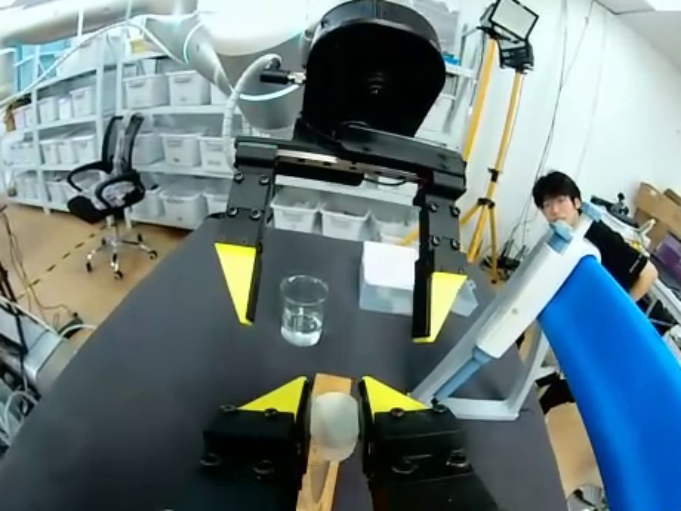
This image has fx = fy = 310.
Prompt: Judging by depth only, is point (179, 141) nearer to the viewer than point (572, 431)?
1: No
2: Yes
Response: 1

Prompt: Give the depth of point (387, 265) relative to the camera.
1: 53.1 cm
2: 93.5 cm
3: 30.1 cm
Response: 1

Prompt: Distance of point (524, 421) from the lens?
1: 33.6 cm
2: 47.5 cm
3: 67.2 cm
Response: 1

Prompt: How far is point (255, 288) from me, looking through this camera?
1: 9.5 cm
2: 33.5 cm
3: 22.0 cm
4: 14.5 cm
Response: 4

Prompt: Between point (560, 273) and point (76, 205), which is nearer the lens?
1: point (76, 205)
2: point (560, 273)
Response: 2

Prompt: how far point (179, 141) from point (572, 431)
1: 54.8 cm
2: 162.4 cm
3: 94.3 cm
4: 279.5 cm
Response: 4

